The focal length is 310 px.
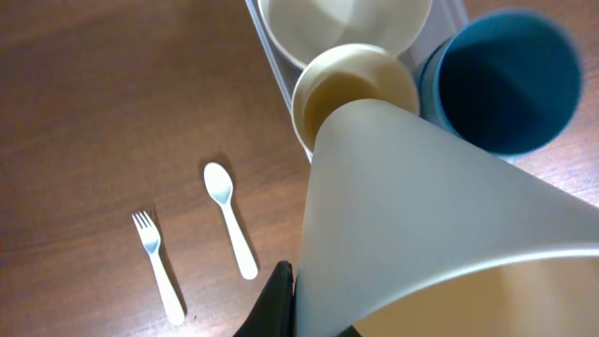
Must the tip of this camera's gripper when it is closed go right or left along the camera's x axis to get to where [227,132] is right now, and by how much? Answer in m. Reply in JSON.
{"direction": "left", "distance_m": 0.093}

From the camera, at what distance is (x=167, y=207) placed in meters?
0.403

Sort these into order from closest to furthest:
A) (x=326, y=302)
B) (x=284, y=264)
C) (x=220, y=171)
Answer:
1. (x=326, y=302)
2. (x=284, y=264)
3. (x=220, y=171)

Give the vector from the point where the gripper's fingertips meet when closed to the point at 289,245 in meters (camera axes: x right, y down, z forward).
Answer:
(-0.013, 0.068, 0.309)

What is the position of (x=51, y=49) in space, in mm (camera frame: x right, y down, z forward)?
(-322, -156, 389)

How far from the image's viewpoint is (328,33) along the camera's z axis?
1.167 feet

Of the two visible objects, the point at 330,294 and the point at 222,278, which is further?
the point at 222,278

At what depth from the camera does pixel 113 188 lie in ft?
1.320

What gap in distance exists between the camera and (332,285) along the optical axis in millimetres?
67

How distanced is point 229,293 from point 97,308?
186 mm

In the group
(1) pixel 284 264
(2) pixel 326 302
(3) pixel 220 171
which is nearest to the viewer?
(2) pixel 326 302

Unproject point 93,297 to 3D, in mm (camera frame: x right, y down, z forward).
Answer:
(-286, 176, 414)

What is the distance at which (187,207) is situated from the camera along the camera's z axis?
1.319ft

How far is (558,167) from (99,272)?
62.5cm

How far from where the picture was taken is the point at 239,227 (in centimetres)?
39.8

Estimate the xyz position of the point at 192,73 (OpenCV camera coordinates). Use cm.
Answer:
(-13.8, -12.3, 38.8)

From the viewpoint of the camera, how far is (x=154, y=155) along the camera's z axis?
397 mm

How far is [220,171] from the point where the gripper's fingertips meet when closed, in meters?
0.313

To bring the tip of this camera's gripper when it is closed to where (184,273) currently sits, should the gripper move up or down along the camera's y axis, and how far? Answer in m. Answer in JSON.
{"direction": "down", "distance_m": 0.108}

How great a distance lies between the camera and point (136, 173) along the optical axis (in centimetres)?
40.0

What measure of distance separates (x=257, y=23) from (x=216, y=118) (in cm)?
12.9

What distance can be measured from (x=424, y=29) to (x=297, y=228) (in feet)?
0.986

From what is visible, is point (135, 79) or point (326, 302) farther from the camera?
point (135, 79)

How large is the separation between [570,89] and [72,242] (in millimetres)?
542

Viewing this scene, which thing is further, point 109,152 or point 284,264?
point 109,152

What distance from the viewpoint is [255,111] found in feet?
1.281

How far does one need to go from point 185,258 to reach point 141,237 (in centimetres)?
6.4
